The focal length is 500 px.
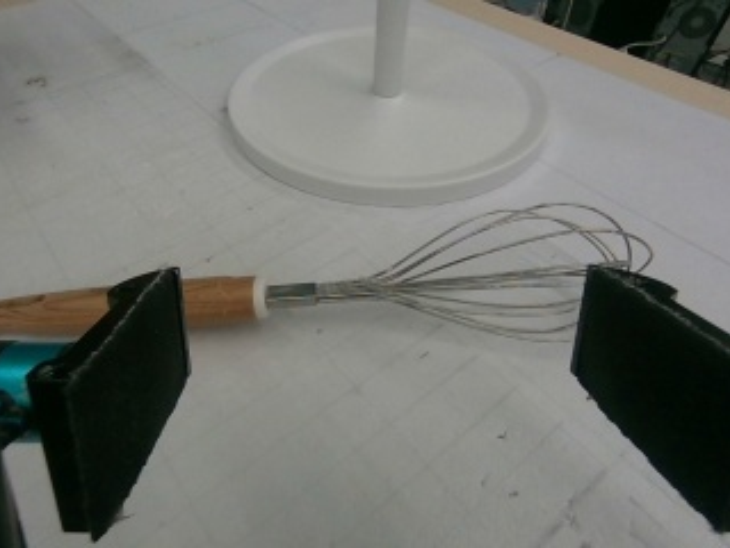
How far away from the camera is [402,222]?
0.26 meters

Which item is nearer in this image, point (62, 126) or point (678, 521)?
point (678, 521)

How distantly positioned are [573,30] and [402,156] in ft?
4.96

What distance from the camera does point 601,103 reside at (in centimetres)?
34.3

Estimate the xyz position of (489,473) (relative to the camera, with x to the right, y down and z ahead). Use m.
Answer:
(0.042, 0.068, 0.171)

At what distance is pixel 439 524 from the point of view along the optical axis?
0.521 ft

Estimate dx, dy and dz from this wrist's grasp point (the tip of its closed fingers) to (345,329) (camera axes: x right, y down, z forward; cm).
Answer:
(-0.9, 1.7, 9.6)

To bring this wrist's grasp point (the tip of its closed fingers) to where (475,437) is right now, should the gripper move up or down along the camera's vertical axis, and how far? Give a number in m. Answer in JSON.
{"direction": "down", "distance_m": 0.052}

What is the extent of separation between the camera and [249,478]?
0.17 metres

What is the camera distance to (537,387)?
194 millimetres

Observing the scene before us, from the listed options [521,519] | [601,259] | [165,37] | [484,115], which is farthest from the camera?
[165,37]

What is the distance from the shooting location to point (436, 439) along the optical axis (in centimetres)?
17.8

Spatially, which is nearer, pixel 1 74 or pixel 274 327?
pixel 274 327

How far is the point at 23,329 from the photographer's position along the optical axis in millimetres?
195

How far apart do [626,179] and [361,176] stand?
14.8cm

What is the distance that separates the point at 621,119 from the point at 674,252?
0.397 feet

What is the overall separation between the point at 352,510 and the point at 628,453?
9.8cm

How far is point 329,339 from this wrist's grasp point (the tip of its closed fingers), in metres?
0.10

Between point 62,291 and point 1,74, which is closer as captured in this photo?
point 62,291

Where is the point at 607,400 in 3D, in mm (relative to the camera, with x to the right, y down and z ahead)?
(42, 22, 90)

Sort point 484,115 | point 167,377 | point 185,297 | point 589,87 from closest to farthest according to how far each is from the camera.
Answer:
point 167,377 → point 185,297 → point 484,115 → point 589,87

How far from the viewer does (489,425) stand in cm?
18.2

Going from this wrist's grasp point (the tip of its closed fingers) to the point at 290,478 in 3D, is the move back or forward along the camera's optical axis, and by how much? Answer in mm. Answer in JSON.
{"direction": "forward", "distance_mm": 53}

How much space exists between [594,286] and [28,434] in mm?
94

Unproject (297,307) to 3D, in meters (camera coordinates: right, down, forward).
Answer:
(-0.030, 0.014, 0.214)

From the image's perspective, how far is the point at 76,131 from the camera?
30.7 centimetres

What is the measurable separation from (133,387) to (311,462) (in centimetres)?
10.9
